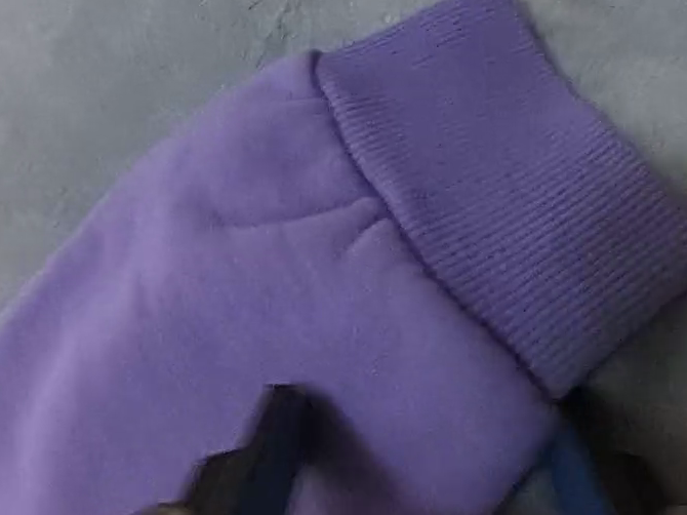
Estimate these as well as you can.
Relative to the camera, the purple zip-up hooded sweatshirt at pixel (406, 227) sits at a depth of 11.7 centimetres.
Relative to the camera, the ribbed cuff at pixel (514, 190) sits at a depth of 11.4 centimetres.
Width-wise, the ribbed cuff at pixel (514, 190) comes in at 4.4 centimetres.
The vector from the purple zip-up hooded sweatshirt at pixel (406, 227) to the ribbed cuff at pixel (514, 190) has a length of 2.1 centimetres.
